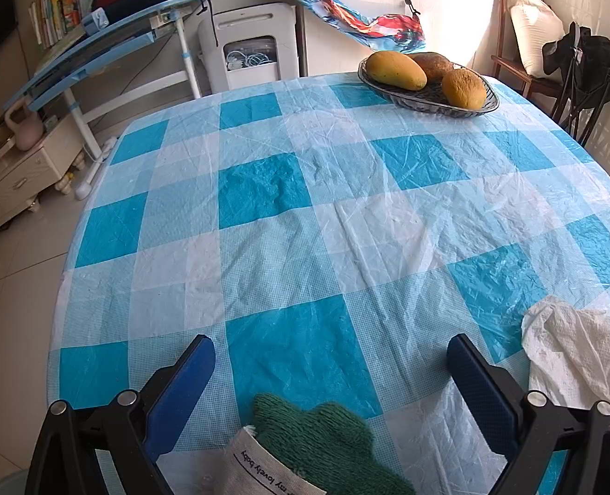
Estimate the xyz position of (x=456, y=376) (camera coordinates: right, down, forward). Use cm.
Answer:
(5.8, 5.0, 9.2)

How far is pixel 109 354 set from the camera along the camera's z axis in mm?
114

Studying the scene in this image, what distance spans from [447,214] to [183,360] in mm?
152

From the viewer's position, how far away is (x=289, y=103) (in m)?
0.240

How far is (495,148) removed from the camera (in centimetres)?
18.9

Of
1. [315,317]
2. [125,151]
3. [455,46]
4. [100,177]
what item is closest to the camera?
[315,317]

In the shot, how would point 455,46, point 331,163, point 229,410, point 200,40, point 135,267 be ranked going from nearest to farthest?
point 229,410 < point 135,267 < point 331,163 < point 200,40 < point 455,46

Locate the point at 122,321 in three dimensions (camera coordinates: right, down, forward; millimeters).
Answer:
(-97, 37, 125)

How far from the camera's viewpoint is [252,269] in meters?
0.138

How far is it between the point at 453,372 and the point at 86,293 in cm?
19.9

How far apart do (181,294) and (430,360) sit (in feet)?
0.392

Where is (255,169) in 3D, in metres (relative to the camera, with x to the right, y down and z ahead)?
(-0.034, -0.052, 0.186)

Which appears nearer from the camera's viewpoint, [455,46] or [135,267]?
[135,267]

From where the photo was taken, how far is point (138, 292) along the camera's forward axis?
0.443 ft

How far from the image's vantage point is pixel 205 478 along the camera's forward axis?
8.1cm

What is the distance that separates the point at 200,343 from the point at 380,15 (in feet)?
3.855

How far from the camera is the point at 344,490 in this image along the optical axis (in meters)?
0.058

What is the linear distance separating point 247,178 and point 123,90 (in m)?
1.390

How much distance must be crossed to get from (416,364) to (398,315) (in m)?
0.023

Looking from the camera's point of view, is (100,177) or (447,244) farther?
(100,177)

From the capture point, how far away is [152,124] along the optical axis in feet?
0.820

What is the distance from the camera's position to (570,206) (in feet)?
0.476
